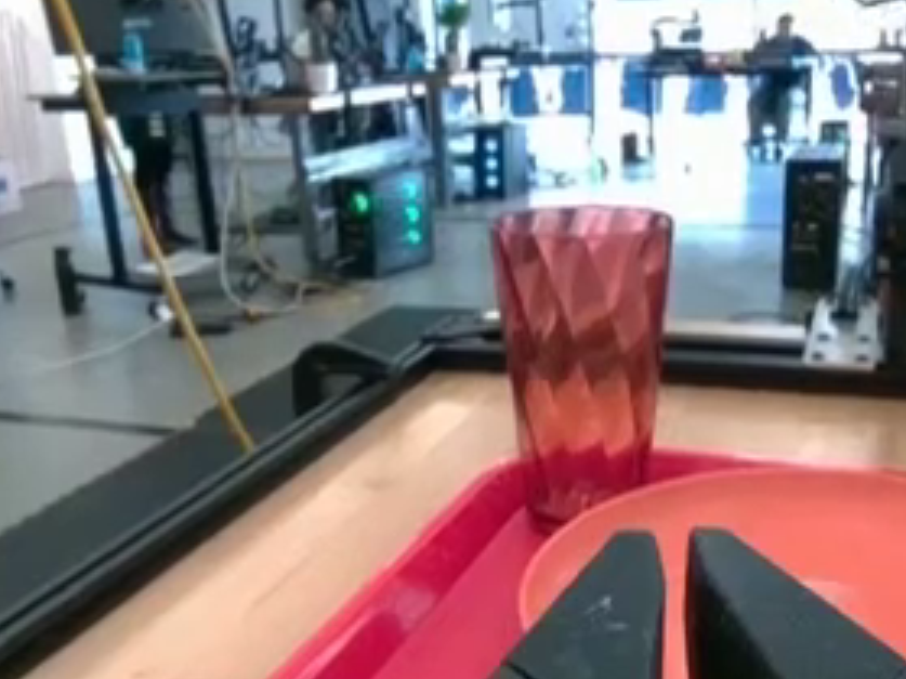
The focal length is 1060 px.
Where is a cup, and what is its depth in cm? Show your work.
Pixel: (582, 258)
Endpoints: (508, 365), (660, 365)
Span in the image = 660 - 508 = 152 px
Actual span: about 7.5 cm
Distance from the camera = focal length * actual span / span in the image = 1060 * 7.5 / 152 = 52.3 cm
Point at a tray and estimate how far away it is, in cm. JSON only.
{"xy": [401, 654], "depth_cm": 43.8}
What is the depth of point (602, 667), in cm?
7.4
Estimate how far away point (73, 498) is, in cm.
242.0
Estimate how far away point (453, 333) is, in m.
0.82
